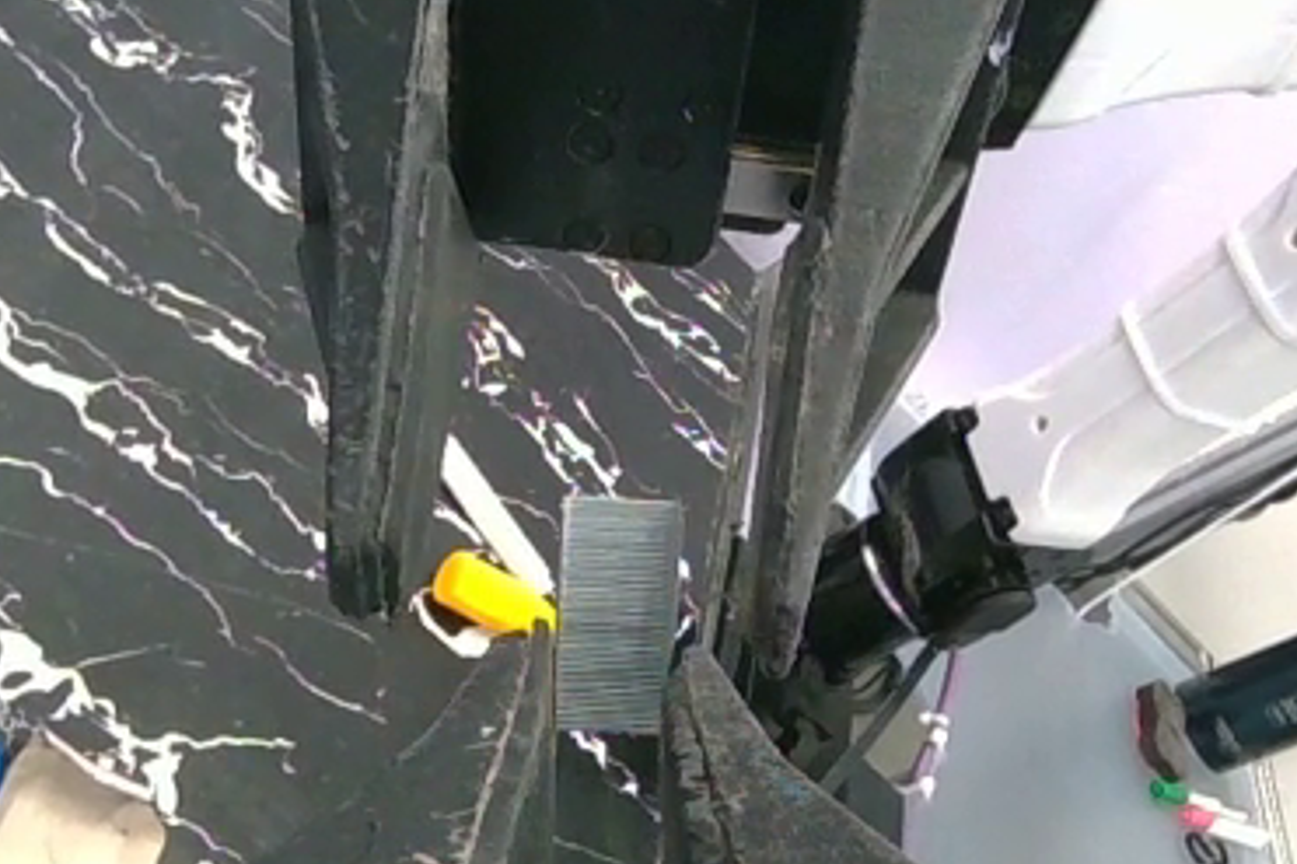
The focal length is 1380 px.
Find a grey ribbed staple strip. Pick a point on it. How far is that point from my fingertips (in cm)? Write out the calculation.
Where the fingertips would meet: pixel (604, 673), depth ≈ 14.9 cm
Grey ribbed staple strip: pixel (620, 543), depth ≈ 14.7 cm
Ahead = object depth − fingertip depth = 14.7 − 14.9 = -0.2 cm
Right of the fingertips ≈ 0.2 cm
Down from the fingertips ≈ -1.4 cm
Straight-line distance = √(ahead² + right² + down²) = √((-0.2)² + 0.2² + (-1.4)²) = 1.4 cm
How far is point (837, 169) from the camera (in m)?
0.145
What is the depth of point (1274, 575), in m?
1.165
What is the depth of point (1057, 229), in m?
0.835
